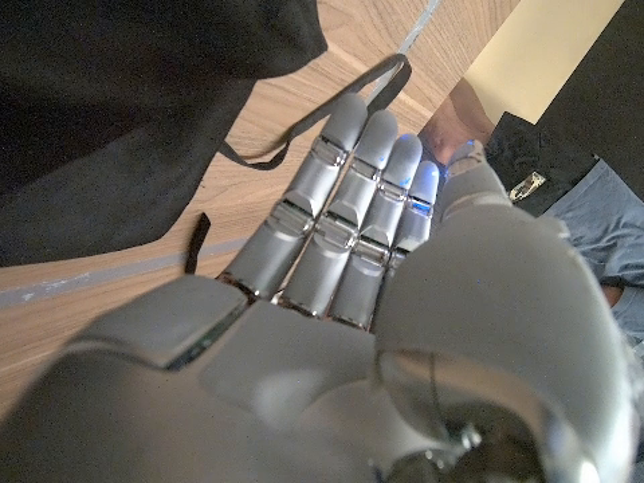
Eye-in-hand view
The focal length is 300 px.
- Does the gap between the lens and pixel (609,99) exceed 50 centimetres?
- Yes.
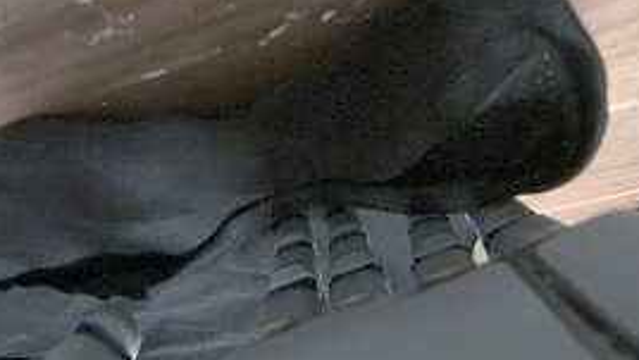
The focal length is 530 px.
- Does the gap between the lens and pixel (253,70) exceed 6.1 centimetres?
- Yes.
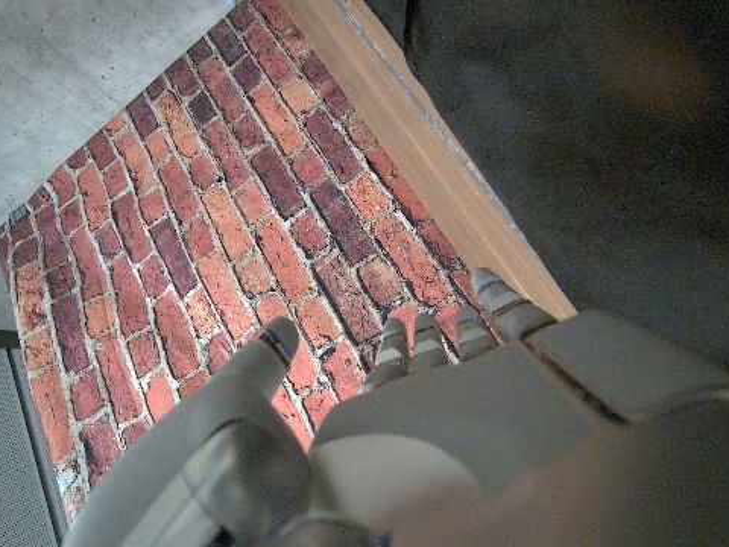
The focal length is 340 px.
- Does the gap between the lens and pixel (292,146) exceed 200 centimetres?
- No.
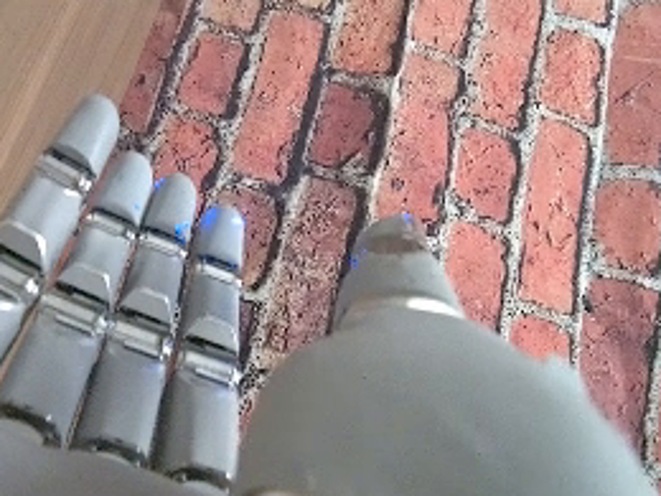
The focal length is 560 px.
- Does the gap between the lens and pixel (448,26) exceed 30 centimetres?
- Yes.
